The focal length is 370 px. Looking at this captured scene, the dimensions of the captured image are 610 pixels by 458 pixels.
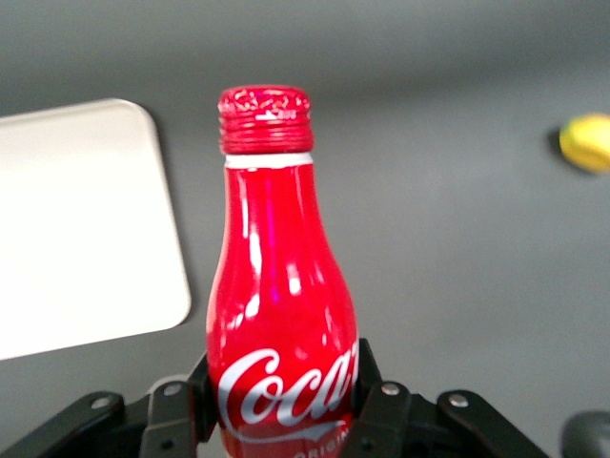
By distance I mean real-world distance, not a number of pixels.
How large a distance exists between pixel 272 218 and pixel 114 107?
397 mm

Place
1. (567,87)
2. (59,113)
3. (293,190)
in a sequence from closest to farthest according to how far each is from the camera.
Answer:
(293,190)
(59,113)
(567,87)

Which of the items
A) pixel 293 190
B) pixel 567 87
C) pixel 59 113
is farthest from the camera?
pixel 567 87

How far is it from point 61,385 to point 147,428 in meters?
0.464

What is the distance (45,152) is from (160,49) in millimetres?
174

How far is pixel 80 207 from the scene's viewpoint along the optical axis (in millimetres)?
418

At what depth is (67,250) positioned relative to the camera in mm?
422

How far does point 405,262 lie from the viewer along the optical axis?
1.467 feet

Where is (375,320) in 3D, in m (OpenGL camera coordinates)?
(0.081, -0.112, -0.453)

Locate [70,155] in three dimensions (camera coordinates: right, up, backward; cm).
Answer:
(-27.1, 8.4, -41.1)

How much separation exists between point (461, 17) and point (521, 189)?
214 mm

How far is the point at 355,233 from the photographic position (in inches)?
17.31

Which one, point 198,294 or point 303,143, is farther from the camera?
point 198,294

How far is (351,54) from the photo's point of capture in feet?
1.371

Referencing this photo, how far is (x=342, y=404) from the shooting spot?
0.366ft

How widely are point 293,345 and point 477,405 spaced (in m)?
0.052

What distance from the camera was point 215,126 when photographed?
0.419 m

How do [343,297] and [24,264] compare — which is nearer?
[343,297]

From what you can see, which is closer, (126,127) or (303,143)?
(303,143)

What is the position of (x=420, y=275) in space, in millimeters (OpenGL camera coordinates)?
(136, -56, -450)

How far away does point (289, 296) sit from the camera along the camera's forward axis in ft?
0.329

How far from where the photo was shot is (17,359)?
1.423 ft
